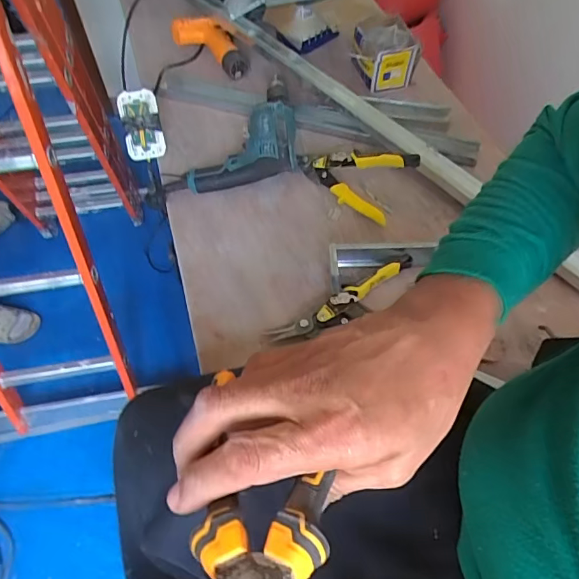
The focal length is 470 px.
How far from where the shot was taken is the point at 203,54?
3.321 ft

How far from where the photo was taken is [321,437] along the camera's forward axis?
218 mm

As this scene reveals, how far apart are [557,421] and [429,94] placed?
85.0 cm

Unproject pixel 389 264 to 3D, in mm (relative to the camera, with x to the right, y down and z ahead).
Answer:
(140, -35, 657)

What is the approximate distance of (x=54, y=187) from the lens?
87.5 centimetres

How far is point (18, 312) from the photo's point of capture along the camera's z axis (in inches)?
54.51

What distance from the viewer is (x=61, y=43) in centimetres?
97.9

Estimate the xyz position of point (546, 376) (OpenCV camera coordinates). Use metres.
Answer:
(0.185, 0.063, 0.337)

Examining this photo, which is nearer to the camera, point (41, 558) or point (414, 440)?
point (414, 440)

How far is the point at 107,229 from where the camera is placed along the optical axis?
157.2 cm

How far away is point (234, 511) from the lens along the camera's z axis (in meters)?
0.211

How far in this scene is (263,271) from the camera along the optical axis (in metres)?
0.697

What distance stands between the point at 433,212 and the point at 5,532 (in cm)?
119.0

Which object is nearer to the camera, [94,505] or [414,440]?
[414,440]

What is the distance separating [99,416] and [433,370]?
1.198 meters

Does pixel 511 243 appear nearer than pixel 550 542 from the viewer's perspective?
No

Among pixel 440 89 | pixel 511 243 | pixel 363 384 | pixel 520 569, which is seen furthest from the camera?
pixel 440 89

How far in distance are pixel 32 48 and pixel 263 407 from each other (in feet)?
3.611

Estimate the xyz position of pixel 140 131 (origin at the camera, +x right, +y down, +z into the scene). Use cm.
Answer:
(-25.1, -26.7, 78.9)

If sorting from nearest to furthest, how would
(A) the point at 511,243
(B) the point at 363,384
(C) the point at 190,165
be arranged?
(B) the point at 363,384 → (A) the point at 511,243 → (C) the point at 190,165

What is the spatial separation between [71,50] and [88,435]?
94.7 centimetres

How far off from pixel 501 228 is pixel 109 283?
5.120ft

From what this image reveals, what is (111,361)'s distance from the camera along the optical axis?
1155 millimetres
